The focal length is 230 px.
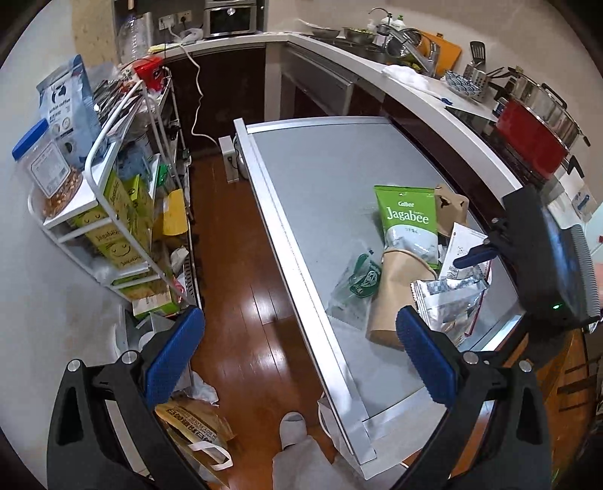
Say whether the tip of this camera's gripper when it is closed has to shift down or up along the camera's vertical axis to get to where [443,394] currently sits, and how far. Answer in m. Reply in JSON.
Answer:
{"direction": "down", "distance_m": 0.017}

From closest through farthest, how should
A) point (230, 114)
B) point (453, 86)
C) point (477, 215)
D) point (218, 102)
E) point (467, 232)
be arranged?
point (467, 232), point (477, 215), point (453, 86), point (218, 102), point (230, 114)

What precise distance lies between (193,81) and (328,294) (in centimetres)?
123.7

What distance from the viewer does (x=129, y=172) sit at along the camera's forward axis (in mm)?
484

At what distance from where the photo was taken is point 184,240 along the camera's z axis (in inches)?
31.87

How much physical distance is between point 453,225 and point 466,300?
13.7cm

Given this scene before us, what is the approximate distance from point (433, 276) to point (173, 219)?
2.581 feet

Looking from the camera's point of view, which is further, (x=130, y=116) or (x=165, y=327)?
(x=165, y=327)

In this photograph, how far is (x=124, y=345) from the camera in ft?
1.547

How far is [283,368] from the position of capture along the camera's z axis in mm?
828

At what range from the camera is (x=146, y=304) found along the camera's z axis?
1.908 feet

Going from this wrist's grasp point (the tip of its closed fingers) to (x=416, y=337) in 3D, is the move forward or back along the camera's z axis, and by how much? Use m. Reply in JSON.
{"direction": "back", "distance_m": 0.044}

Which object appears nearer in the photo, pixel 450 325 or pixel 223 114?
pixel 450 325

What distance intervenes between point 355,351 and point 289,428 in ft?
2.359

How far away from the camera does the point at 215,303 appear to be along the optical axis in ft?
3.069

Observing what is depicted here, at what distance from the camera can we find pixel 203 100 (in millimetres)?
1016

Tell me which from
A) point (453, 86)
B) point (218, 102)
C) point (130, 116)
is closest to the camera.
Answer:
point (130, 116)

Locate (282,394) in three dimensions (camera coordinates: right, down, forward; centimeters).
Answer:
(-6.7, 57.8, 77.3)

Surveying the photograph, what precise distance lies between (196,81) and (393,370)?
1.318 meters

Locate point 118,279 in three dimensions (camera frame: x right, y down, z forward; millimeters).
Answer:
(-484, 89, 476)

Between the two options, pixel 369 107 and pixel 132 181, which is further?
pixel 369 107

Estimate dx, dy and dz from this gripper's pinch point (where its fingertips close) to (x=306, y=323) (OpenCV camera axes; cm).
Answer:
(0.8, 4.2, 9.2)

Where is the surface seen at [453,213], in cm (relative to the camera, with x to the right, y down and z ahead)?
(22.8, -4.9, 28.5)

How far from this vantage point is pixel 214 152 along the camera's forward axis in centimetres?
137.3

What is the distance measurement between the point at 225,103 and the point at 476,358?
56.87 inches

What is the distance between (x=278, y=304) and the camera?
967 millimetres

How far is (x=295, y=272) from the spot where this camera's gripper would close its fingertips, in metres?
0.121
